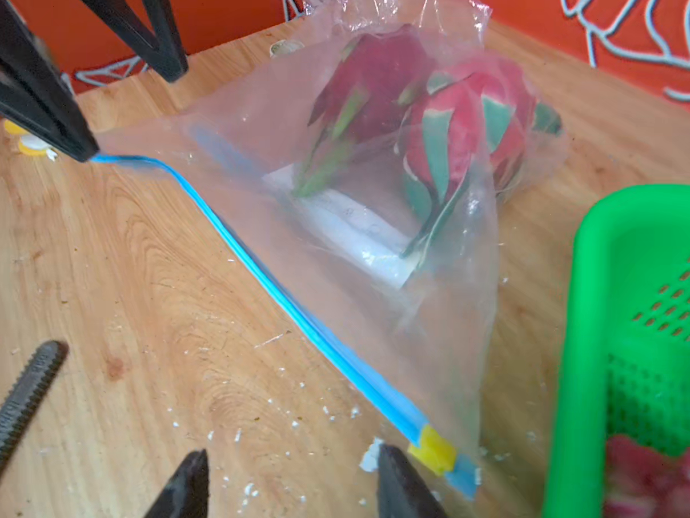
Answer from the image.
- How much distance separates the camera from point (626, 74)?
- 51.6 centimeters.
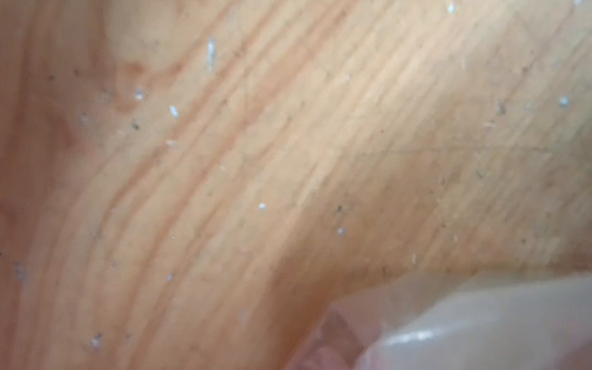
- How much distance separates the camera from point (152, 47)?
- 8.6 centimeters.
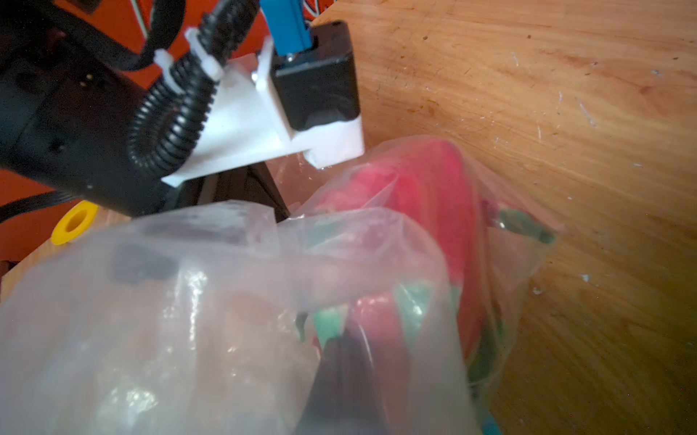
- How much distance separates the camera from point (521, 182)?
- 18.7 centimeters.
